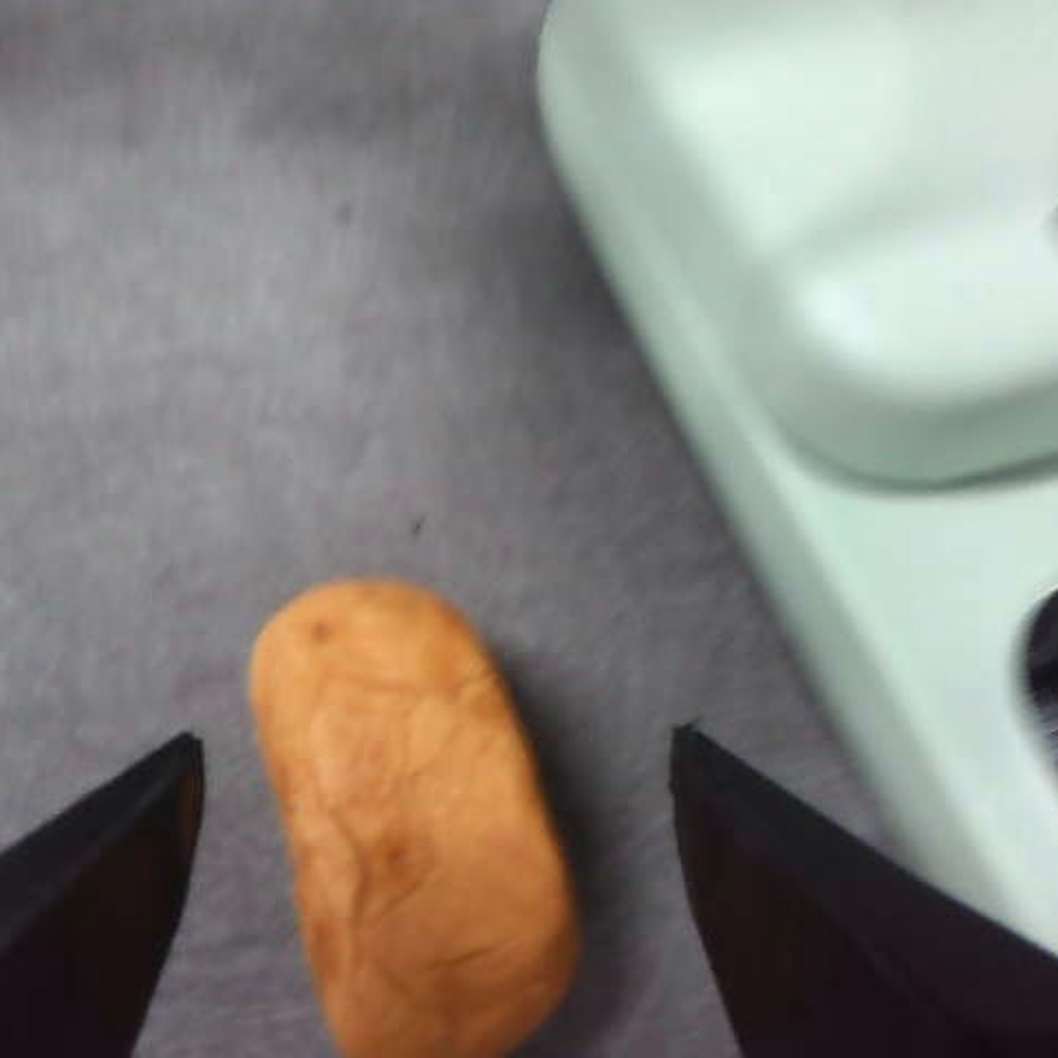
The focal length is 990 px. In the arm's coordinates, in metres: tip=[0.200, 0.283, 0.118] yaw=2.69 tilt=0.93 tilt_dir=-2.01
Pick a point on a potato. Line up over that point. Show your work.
Potato: pixel (433, 893)
Spot straight below the gripper: (443, 865)
Offset right in the image: about -0.001 m
Offset up in the image: about -0.004 m
Image right, in the arm's axes = (cos(yaw), sin(yaw)) = (cos(2.69), sin(2.69)) = (-0.900, 0.436)
Image up, in the arm's axes = (-sin(yaw), cos(yaw)) = (-0.436, -0.900)
Move = offset right * image right + offset up * image up = -0.001 * (-0.900, 0.436) + (-0.004) * (-0.436, -0.900) = (0.003, 0.003) m
Goal = tip + move = (0.200, 0.283) + (0.003, 0.003) = (0.203, 0.286) m
Distance to move = sqrt(0.003^2 + 0.003^2) = 0.004 m
Lined up before moving (within 0.02 m)? 0.004 < 0.02, so yes
